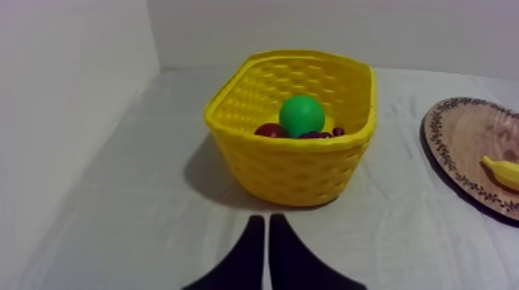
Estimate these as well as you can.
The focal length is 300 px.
Identify the direction, left or right, in which the banana must move to be horizontally centred in the picture.
left

For moving the green fruit located at 301,112 to the basket located at 294,171, state the direction in the image: up or down.
down

relative to the basket located at 294,171, is the banana left or right in the picture?
right

in this photo, which way does the wooden board located at 471,127 have to slide to end up at the green fruit located at 301,112: right or left?
left

